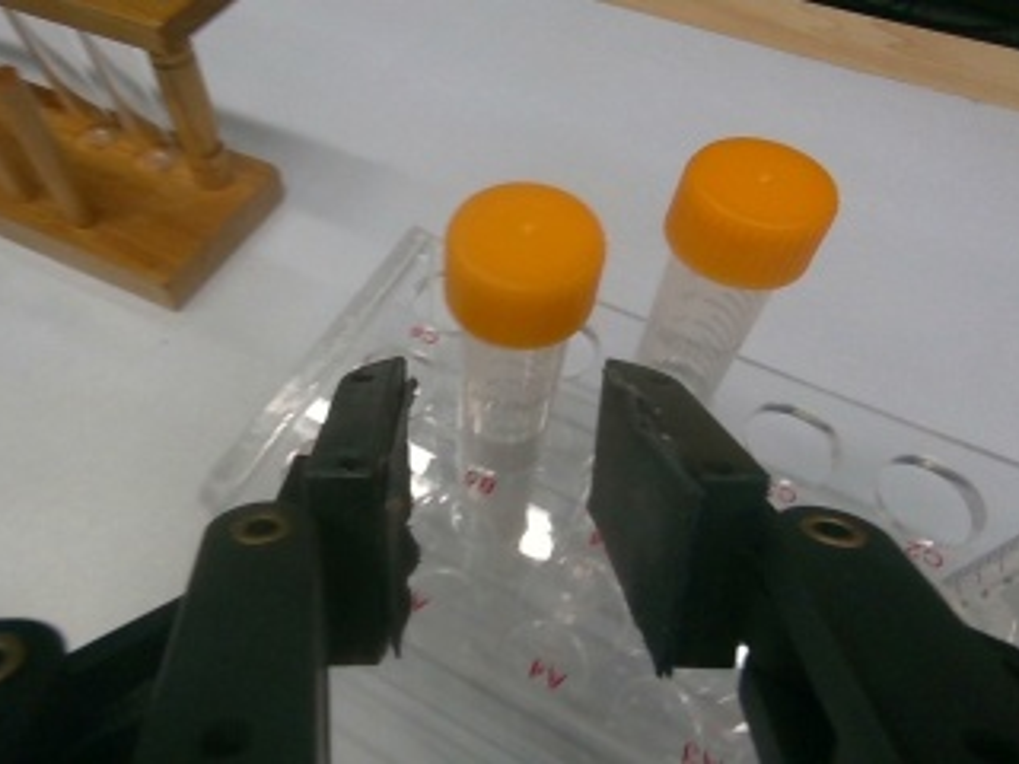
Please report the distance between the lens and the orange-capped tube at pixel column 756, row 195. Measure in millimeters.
92 mm.
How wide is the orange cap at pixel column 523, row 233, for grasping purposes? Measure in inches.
0.7 in.
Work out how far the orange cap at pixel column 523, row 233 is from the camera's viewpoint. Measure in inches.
3.4 in.
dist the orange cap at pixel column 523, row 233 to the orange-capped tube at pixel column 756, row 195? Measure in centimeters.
3.2 cm.
